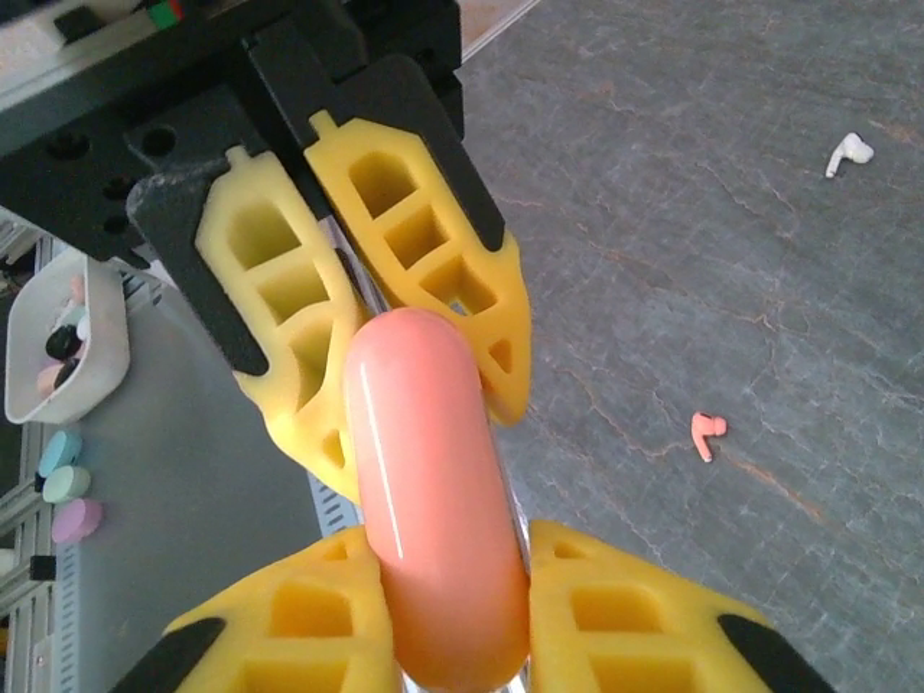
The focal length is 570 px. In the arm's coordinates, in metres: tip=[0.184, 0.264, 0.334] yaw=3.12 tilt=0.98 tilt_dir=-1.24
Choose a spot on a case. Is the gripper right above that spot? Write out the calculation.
Case: at (426, 462)
Spot straight below the gripper: (470, 554)
Error right in the image ≈ 0.005 m, ignoring height (the point only appears left of the landing spot because of the viewpoint)
Error up in the image ≈ 0.011 m
Image right, in the arm's axes = (cos(yaw), sin(yaw)) = (cos(3.12), sin(3.12)) = (-1.000, 0.022)
Image up, in the arm's axes = (-sin(yaw), cos(yaw)) = (-0.022, -1.000)
Move = error right × image right + error up × image up = 0.005 × (-1.000, 0.022) + 0.011 × (-0.022, -1.000) = (-0.005, -0.011) m
Goal = tip + move = (0.184, 0.264) + (-0.005, -0.011) = (0.179, 0.253) m
Length of the move = √((-0.005)² + (-0.011)²) = 0.012 m
Lined up (within 0.02 m)? 0.012 < 0.02, so yes
